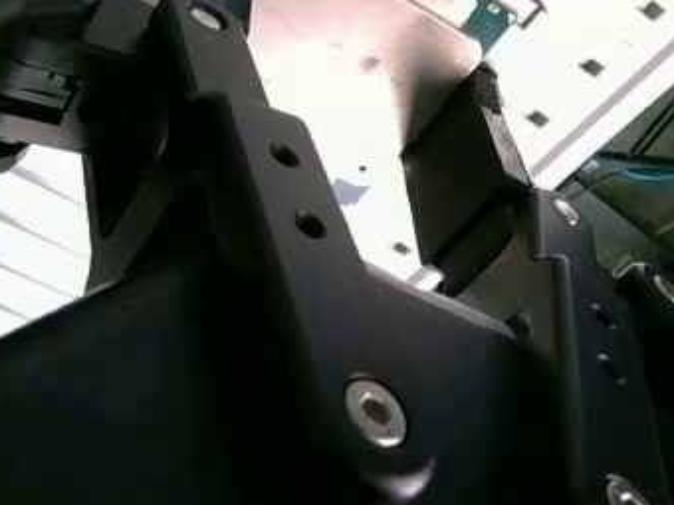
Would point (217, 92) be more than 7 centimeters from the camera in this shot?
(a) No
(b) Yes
(b)
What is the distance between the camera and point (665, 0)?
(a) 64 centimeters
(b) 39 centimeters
(b)
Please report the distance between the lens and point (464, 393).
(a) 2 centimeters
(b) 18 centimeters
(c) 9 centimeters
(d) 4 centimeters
(c)
